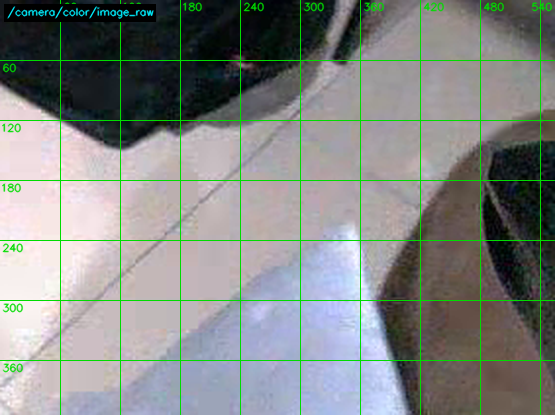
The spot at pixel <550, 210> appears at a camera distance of 94 mm.
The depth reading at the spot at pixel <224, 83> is 1059 mm.
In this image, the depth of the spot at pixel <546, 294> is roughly 99 mm.
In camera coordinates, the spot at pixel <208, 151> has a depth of 1081 mm.
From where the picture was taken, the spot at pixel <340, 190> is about 1093 mm away.
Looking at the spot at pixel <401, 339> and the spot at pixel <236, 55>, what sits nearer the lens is the spot at pixel <401, 339>.
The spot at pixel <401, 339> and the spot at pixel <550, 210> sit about 491 mm from each other.
